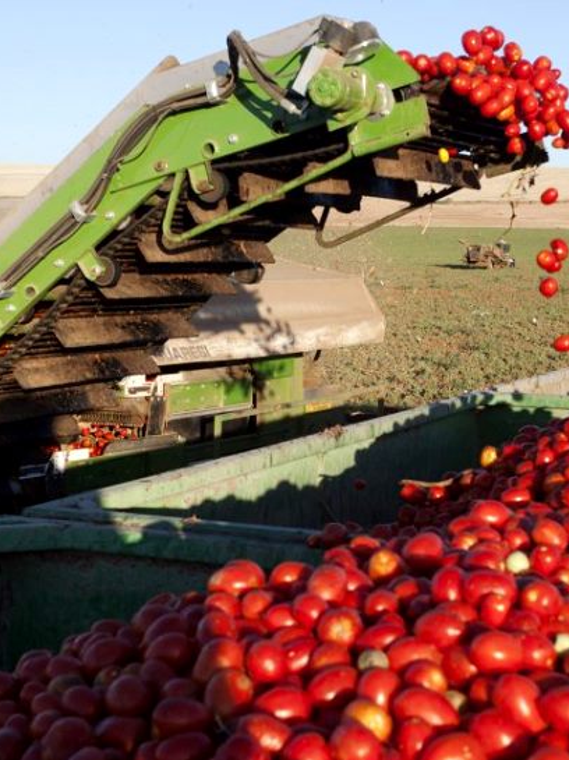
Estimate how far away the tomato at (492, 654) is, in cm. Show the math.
Edge pixels: (468, 652), (522, 652)
Actual size ~ 10.6 cm
Size in the image = 522 - 468 = 54 px
Focal length ~ 1050 px
Depth = focal length * actual size / size in the image = 1050 * 10.6 / 54 = 206.1 cm
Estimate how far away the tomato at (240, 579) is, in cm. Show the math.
Edge pixels: (206, 589), (263, 569)
Actual size ~ 14.4 cm
Size in the image = sqrt((263 - 206)**2 + (589 - 569)**2) = 60 px
Depth = focal length * actual size / size in the image = 1050 * 14.4 / 60 = 252.0 cm
